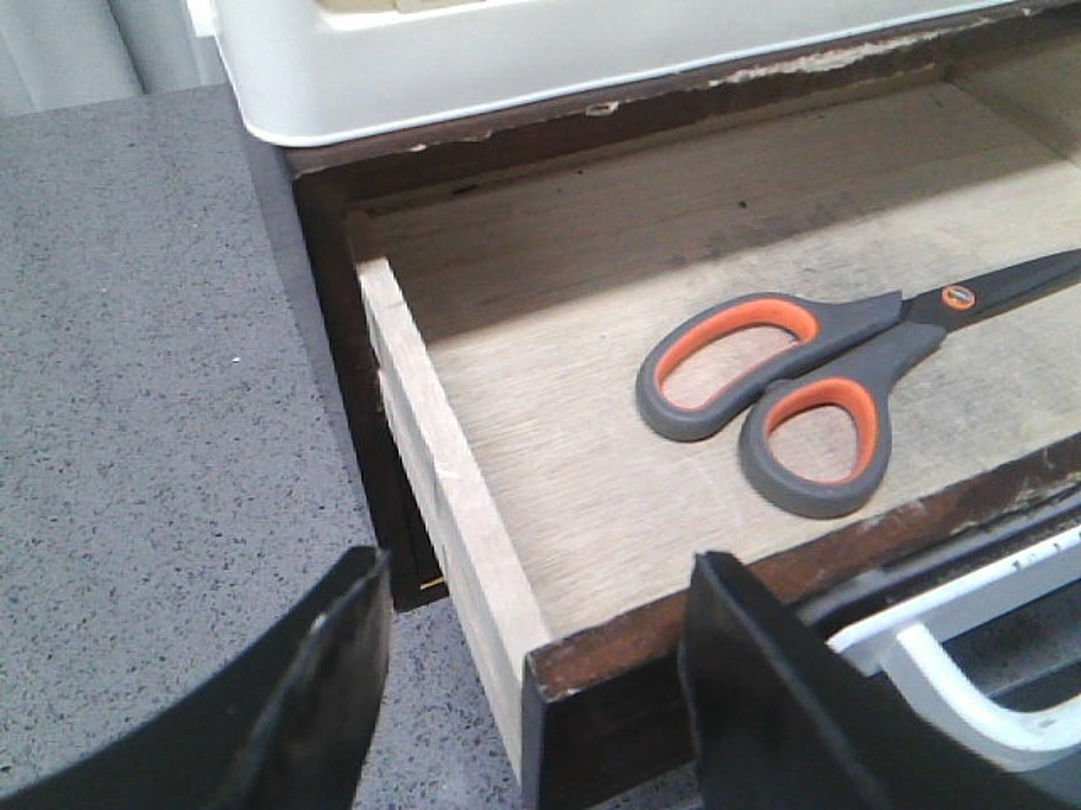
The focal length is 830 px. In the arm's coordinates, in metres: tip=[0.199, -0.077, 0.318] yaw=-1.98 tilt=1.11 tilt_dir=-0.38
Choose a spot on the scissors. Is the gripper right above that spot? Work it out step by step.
Scissors: at (862, 345)
Spot straight below the gripper: (540, 681)
Gap right in the image ≈ 0.101 m
Gap up in the image ≈ 0.136 m
Image right, in the arm's axes = (cos(yaw), sin(yaw)) = (cos(-1.98), sin(-1.98)) = (-0.398, -0.917)
Image up, in the arm's axes = (-sin(yaw), cos(yaw)) = (0.917, -0.398)
Move = gap right * image right + gap up * image up = 0.101 * (-0.398, -0.917) + 0.136 * (0.917, -0.398) = (0.085, -0.147) m
New position = tip + move = (0.199, -0.077) + (0.085, -0.147) = (0.284, -0.224) m
Length of the move = sqrt(0.085^2 + (-0.147)^2) = 0.170 m
Lined up (within 0.02 m)? 0.170 >= 0.02, so no
